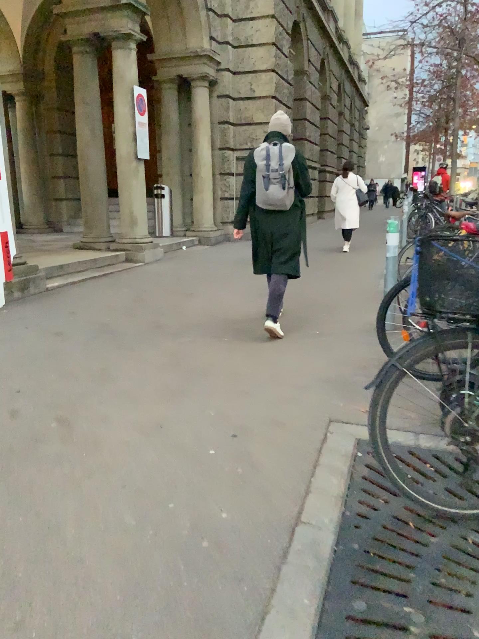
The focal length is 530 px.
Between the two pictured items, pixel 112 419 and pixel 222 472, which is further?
pixel 112 419

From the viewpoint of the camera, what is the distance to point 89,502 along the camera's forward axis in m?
2.06

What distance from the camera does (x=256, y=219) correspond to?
4.33 m

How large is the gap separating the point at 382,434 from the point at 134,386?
166 centimetres

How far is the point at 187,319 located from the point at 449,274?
313 cm

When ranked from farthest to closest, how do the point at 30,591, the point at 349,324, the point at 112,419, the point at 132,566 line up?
1. the point at 349,324
2. the point at 112,419
3. the point at 132,566
4. the point at 30,591

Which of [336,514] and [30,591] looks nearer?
[30,591]

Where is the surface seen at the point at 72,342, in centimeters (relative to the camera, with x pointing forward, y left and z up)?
(405, 127, -23)

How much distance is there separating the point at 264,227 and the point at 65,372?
193cm

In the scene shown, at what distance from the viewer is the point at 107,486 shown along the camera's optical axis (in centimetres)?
216

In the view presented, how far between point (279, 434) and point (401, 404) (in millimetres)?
769

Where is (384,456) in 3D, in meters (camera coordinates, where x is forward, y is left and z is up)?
(2.07, -0.57, -0.56)

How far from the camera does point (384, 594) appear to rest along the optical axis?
162cm

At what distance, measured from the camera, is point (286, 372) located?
348 cm

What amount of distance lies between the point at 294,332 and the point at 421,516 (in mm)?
2441

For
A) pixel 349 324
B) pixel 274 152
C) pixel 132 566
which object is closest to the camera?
pixel 132 566

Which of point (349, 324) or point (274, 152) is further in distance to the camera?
point (349, 324)

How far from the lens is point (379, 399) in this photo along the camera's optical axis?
1978 millimetres

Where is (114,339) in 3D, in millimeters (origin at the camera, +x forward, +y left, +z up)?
(4133, 965, -211)

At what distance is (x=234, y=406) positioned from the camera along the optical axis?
294 cm

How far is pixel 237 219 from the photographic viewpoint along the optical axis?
4.55 metres

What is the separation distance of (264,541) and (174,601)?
39 centimetres

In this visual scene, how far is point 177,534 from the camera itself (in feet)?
6.14
